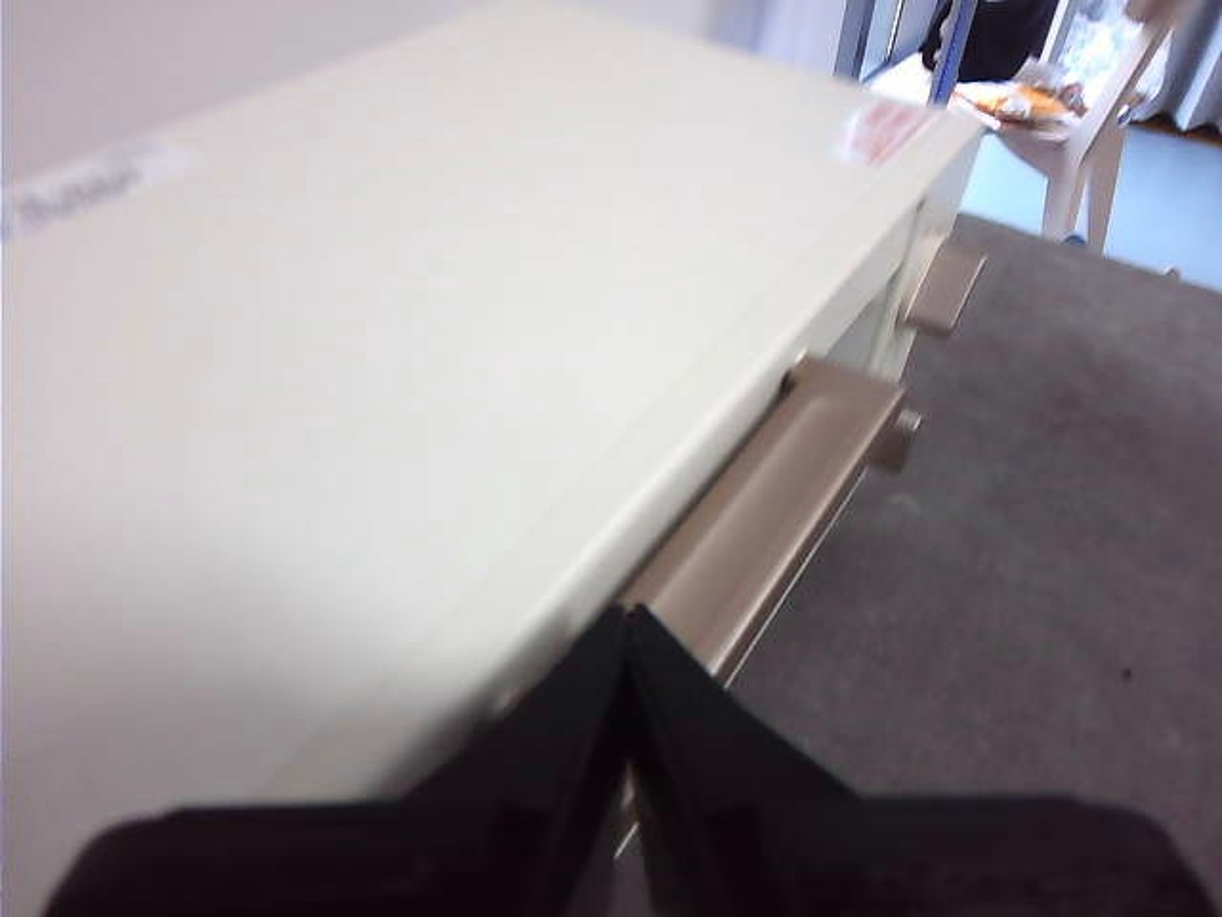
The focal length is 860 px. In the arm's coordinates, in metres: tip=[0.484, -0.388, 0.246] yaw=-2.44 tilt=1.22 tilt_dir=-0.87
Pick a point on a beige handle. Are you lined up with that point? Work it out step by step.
Beige handle: pixel (768, 518)
Going straight down, the gripper lands at: (631, 714)
Offset right in the image ~ 0.029 m
Offset up in the image ~ 0.054 m
Image right, in the arm's axes = (cos(yaw), sin(yaw)) = (cos(-2.44), sin(-2.44)) = (-0.764, -0.645)
Image up, in the arm's axes = (-sin(yaw), cos(yaw)) = (0.645, -0.764)
Move = offset right * image right + offset up * image up = 0.029 * (-0.764, -0.645) + 0.054 * (0.645, -0.764) = (0.013, -0.060) m
Goal = tip + move = (0.484, -0.388) + (0.013, -0.060) = (0.497, -0.448) m
Distance to move = sqrt(0.013**2 + (-0.060)**2) = 0.061 m
Lined up (within 0.02 m)? 0.061 >= 0.02, so no
